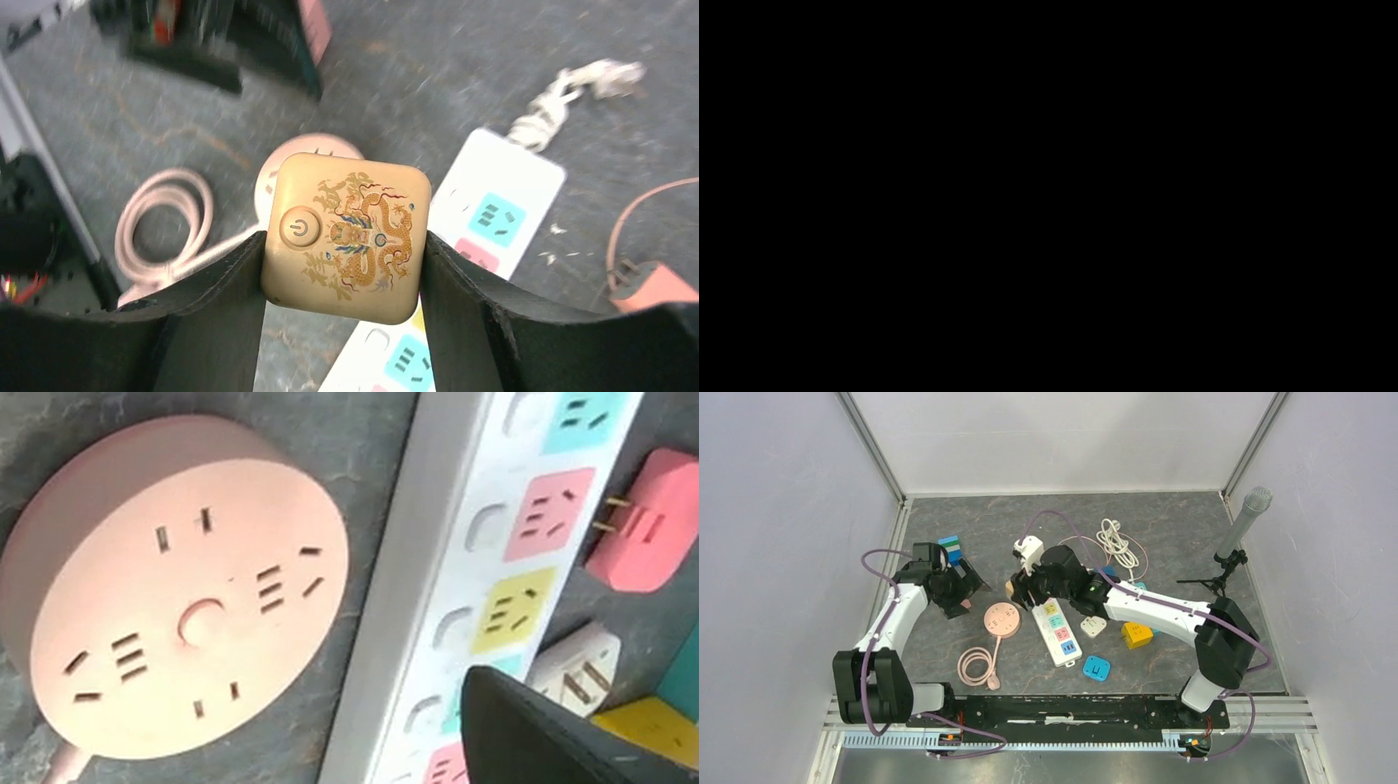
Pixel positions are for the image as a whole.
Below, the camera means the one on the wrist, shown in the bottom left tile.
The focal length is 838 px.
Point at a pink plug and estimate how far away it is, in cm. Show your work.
Location: (653, 520)
Opposite edges: (614, 589), (696, 458)
Size in the image = √((696 - 614)² + (589 - 458)²) = 155 px
True size ≈ 6.5 cm
Depth = focal length × true size / size in the image = 838 × 6.5 / 155 = 35.1 cm
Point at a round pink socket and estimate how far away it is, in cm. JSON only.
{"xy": [178, 588], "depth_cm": 22.2}
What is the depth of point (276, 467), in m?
0.217
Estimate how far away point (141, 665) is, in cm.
23.0
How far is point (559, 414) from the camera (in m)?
0.264
